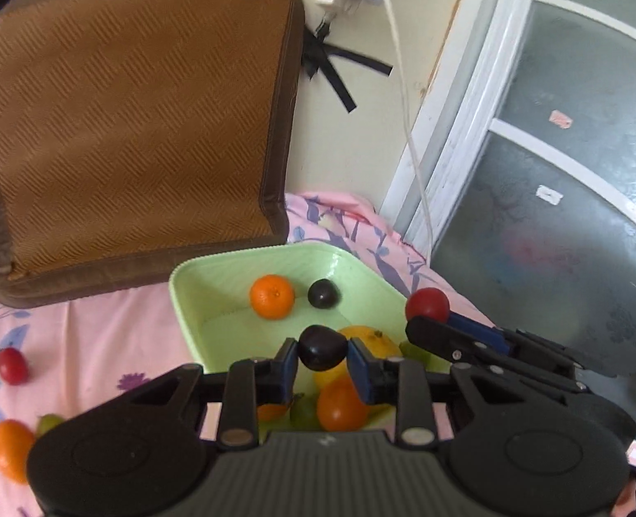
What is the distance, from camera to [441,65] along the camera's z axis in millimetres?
432

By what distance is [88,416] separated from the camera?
0.05 m

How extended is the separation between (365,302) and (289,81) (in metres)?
0.26

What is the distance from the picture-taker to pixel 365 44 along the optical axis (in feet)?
1.16

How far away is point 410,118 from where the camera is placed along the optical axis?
49.1cm

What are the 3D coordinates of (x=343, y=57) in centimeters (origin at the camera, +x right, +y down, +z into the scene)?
(3.2, -27.3, 35.0)

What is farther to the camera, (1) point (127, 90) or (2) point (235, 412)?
(1) point (127, 90)

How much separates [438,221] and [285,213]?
268 millimetres

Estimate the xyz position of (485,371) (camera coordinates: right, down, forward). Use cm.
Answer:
(5.6, 3.8, 8.8)

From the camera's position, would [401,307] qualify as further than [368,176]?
No

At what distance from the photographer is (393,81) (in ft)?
1.39

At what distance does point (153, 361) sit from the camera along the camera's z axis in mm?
193

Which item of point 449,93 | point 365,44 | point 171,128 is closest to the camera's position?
point 171,128

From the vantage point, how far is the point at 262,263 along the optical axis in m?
0.26

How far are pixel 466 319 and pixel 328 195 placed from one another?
311 millimetres

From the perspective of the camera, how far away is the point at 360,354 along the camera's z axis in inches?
5.00

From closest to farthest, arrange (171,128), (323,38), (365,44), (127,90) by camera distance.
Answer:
(127,90) < (171,128) < (323,38) < (365,44)

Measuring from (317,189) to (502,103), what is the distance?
33.8 cm

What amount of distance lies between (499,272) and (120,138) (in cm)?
54.9

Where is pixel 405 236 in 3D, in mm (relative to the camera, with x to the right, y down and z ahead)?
(166, -43, 569)

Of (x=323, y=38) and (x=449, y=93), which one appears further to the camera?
(x=449, y=93)

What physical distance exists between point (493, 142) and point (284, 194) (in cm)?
33.9

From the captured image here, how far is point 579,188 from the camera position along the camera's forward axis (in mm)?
307
